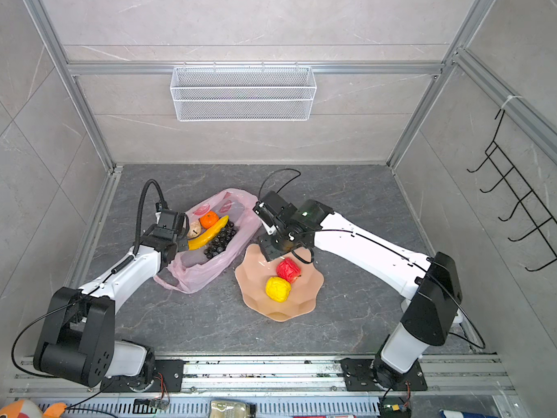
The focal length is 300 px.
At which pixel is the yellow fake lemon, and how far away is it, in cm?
(276, 287), 83.8 cm
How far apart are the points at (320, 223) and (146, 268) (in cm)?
34.9
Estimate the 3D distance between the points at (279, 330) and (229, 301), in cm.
16.3
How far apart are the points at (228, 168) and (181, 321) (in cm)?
60.8
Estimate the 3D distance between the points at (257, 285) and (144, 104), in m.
0.723
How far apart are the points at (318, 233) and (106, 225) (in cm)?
79.4
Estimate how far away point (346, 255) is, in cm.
53.3
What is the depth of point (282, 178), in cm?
118.9
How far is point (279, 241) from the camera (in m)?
0.673
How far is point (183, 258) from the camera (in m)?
0.965
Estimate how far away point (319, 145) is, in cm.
120.7
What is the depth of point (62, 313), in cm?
43.5
